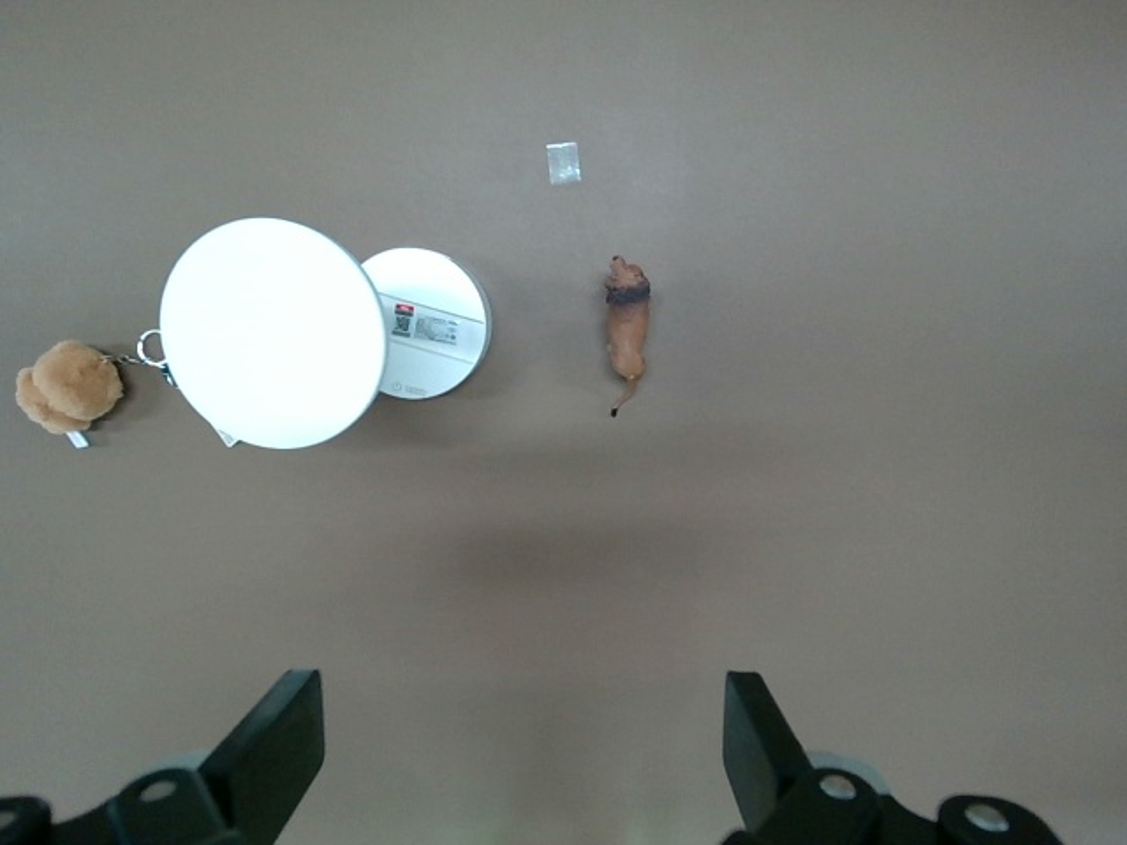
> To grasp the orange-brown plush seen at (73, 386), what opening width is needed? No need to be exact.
Around 7 centimetres across.
